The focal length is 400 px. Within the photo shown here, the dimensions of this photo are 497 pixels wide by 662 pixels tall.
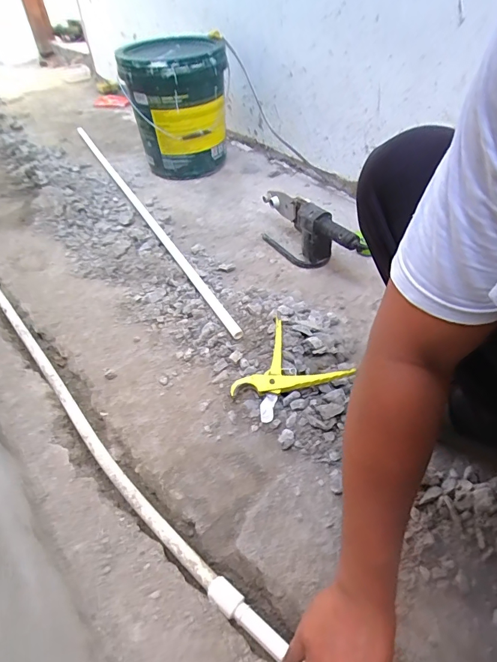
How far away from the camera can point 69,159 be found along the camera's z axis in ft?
4.315

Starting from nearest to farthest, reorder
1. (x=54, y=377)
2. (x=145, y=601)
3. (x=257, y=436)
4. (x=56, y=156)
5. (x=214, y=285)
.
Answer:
1. (x=145, y=601)
2. (x=257, y=436)
3. (x=54, y=377)
4. (x=214, y=285)
5. (x=56, y=156)

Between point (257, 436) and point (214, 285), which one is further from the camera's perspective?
point (214, 285)

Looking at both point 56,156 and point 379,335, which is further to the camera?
point 56,156

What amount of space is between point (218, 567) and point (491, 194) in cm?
52.6

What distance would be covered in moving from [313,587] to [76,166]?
1.318m

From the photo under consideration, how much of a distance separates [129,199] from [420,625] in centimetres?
111.9

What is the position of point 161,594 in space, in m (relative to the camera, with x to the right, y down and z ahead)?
(-0.104, 0.315, 0.472)

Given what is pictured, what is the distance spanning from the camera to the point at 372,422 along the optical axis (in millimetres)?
353

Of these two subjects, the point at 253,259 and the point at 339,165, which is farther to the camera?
the point at 339,165

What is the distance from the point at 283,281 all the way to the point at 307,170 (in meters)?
0.519

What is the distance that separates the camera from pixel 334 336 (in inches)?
28.96

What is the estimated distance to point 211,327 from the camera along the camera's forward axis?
0.746 m

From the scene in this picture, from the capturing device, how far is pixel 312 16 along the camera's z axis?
99.5 centimetres

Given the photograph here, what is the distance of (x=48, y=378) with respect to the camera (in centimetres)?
73.7

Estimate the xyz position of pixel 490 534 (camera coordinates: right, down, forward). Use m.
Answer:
(0.288, 0.243, 0.472)

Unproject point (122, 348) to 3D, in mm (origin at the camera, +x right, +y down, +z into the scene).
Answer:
(-241, 34, 752)

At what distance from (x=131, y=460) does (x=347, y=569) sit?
36.8 centimetres

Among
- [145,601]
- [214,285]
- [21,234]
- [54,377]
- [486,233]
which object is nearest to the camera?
[486,233]

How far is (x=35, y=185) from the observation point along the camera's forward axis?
1192 mm

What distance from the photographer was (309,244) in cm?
87.0

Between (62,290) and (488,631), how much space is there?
92.2 cm

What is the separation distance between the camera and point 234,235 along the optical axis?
39.89 inches
